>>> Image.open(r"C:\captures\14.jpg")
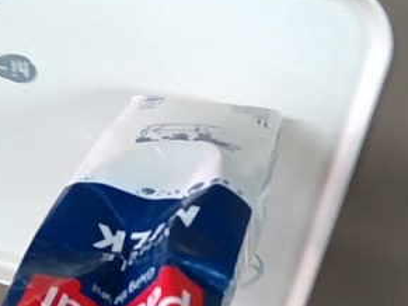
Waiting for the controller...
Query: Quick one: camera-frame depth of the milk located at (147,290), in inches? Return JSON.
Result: {"answer_in": 5.1}
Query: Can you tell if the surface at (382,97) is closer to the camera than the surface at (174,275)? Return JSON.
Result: {"answer": false}
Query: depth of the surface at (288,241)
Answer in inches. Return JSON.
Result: {"answer_in": 12.8}
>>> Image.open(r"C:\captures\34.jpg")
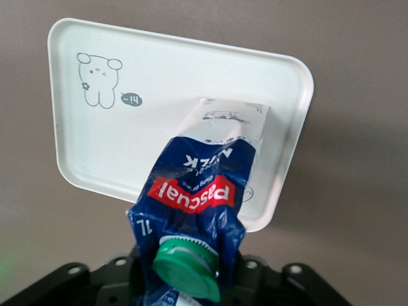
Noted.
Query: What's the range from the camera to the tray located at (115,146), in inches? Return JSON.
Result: {"answer_in": 13.2}
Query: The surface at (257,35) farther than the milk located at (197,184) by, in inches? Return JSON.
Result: {"answer_in": 4.6}
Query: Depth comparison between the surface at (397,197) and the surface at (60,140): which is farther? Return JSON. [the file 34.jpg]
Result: {"answer": "surface at (60,140)"}
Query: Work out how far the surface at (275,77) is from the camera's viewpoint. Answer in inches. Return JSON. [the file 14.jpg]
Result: {"answer_in": 12.1}
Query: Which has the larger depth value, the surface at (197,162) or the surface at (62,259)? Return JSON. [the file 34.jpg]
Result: {"answer": "surface at (62,259)"}
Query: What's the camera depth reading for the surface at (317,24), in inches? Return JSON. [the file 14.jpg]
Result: {"answer_in": 11.7}
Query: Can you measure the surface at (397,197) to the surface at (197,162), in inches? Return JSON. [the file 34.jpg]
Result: {"answer_in": 10.4}
